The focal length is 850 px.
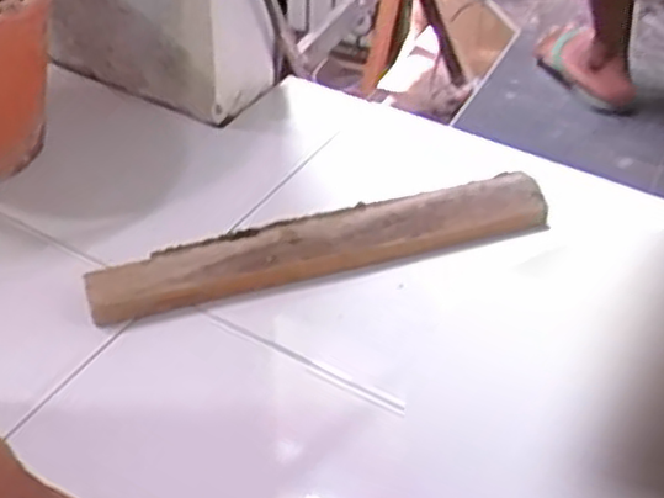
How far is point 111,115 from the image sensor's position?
1041 millimetres

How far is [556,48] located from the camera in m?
1.493

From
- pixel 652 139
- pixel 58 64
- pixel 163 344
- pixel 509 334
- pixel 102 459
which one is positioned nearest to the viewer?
pixel 102 459

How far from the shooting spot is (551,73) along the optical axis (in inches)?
58.94

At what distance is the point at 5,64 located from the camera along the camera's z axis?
83.1cm

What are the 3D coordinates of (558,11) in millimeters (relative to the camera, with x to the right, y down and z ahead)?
(456, -478, 1726)

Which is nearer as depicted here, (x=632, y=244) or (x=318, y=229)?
(x=318, y=229)

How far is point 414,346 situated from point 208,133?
0.379 meters

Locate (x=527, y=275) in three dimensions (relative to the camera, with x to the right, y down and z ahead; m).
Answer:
(0.192, 0.026, 0.841)

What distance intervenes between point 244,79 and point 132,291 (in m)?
0.361

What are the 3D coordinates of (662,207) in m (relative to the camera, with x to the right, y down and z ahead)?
(0.353, -0.044, 0.918)

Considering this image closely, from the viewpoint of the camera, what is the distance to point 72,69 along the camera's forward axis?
40.91 inches

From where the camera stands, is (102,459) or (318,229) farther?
(318,229)

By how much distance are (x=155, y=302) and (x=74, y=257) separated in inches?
4.28

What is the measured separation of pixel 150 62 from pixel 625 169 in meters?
0.744

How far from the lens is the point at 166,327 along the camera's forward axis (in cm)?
73.9

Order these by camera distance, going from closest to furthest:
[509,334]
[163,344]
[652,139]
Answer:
1. [163,344]
2. [509,334]
3. [652,139]

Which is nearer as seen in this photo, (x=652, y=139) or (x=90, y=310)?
(x=90, y=310)

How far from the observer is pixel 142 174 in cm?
102.6

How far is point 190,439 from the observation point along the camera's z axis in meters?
0.655

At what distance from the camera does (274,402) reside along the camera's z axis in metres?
0.682

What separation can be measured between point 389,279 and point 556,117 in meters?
0.722

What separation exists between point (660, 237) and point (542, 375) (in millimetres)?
222
